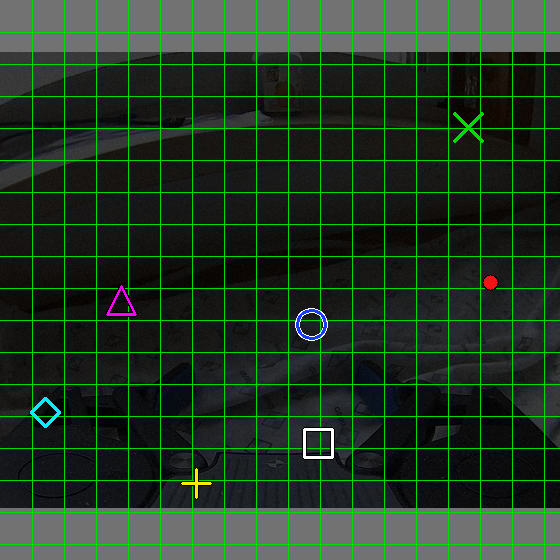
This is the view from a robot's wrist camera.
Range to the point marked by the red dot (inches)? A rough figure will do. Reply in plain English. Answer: The distance between the lens and the point marked by the red dot is 8 in.
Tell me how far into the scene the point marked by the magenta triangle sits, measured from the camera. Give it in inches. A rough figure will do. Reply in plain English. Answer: Along the camera's viewing axis, the point marked by the magenta triangle is 8 in out.
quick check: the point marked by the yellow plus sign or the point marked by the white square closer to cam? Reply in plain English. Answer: Of the point marked by the yellow plus sign and the point marked by the white square, the lower depth value goes to the point marked by the yellow plus sign.
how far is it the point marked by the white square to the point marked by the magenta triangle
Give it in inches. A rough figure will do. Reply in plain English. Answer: The segment joining the point marked by the white square and the point marked by the magenta triangle has a length of 6 in.
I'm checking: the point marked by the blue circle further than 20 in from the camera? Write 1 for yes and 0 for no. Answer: 0
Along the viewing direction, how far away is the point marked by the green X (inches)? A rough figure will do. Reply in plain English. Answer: Along the camera's viewing axis, the point marked by the green X is 14 in out.
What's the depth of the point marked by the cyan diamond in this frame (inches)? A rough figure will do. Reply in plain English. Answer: In this image, the depth of the point marked by the cyan diamond is roughly 3 in.
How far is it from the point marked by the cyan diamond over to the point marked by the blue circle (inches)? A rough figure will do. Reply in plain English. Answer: The segment joining the point marked by the cyan diamond and the point marked by the blue circle has a length of 6 in.
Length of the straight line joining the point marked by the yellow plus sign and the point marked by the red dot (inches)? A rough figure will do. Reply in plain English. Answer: The actual distance between the point marked by the yellow plus sign and the point marked by the red dot is close to 10 in.
